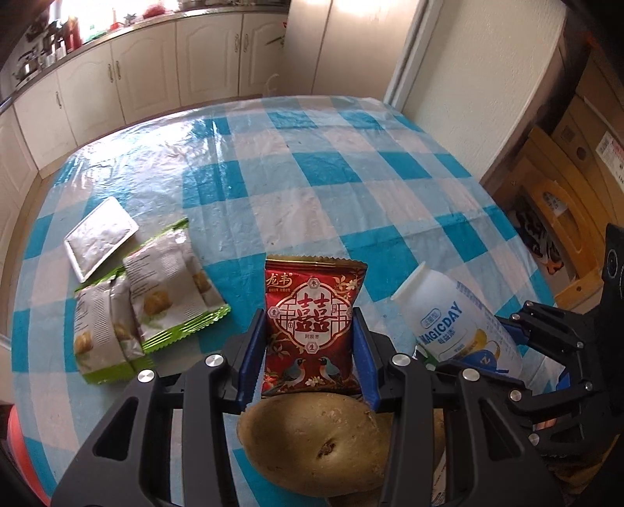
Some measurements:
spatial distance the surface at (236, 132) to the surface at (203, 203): 120 millimeters
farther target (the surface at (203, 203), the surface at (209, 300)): The surface at (203, 203)
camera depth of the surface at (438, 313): 102 millimeters
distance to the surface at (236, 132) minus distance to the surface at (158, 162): 45 millimeters
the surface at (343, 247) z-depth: 170 millimeters
